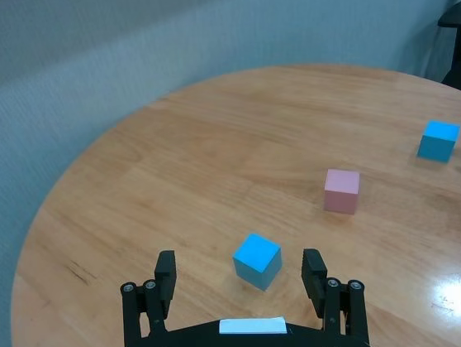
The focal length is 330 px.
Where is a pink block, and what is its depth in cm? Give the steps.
Location: (342, 183)
Edge pixels: (339, 211), (344, 171)
Size in pixels = √((344 - 339)² + (211 - 171)²) = 40 px
Real size ≈ 4.0 cm
Distance from the camera = focal length · real size / size in pixels = 330 · 4.0 / 40 = 33.0 cm
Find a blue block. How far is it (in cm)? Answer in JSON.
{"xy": [258, 262], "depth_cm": 26.4}
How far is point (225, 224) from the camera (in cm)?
33.9
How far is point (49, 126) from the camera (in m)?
0.477
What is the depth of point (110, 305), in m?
0.293
